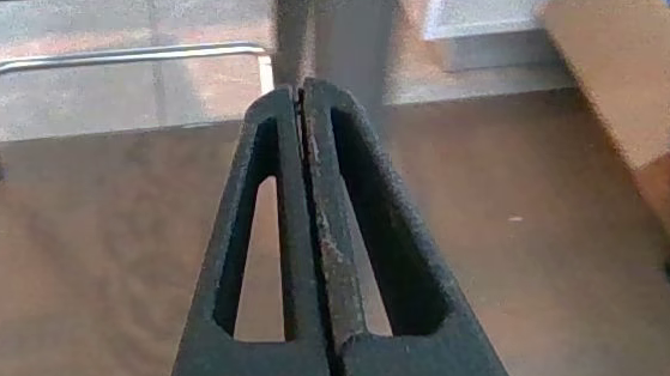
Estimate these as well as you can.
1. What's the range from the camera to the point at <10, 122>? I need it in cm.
Roughly 99.9 cm from the viewpoint.
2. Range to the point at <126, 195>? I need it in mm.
That's 926 mm.
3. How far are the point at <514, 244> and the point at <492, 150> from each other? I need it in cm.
Straight line: 15.2 cm.
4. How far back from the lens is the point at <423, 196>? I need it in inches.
Roughly 38.1 in from the viewpoint.
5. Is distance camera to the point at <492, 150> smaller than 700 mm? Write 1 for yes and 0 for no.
0
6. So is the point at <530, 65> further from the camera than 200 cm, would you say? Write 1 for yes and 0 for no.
0
